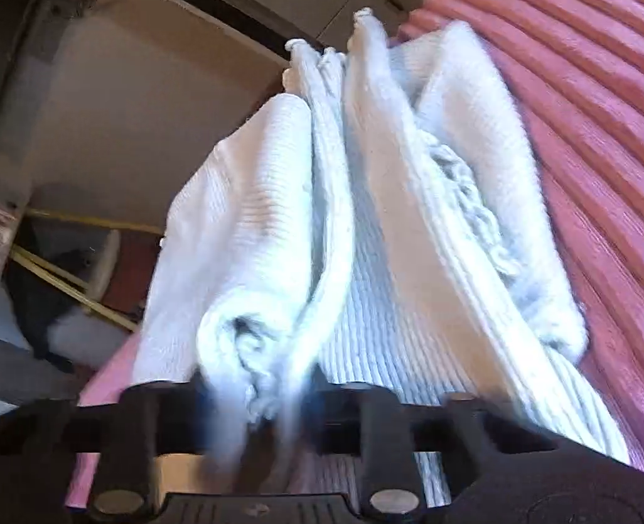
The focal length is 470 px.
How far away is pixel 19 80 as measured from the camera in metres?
1.33

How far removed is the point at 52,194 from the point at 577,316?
2011mm

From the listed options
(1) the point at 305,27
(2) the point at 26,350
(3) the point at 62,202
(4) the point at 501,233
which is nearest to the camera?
(4) the point at 501,233

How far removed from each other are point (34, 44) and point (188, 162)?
755mm

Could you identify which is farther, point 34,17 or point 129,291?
point 129,291

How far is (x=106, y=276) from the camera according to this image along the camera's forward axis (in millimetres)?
1711

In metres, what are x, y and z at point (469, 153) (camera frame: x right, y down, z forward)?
(0.055, -0.039, 0.165)

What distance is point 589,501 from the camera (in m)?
0.05

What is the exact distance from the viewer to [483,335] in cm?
10.5

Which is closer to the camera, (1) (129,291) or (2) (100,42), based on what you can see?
(2) (100,42)

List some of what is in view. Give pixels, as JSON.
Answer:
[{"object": "garment", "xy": [376, 220]}, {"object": "small stand", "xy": [54, 275]}]

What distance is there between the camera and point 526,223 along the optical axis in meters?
0.14

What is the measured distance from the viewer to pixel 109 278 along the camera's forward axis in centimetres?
171.5

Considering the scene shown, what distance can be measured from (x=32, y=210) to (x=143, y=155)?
20.30 inches

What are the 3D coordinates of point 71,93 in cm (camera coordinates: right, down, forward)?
(-87.8, -60.7, 143.4)

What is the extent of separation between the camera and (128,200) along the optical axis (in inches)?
71.92

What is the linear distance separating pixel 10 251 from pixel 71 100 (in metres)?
0.63

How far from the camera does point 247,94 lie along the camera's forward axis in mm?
1587
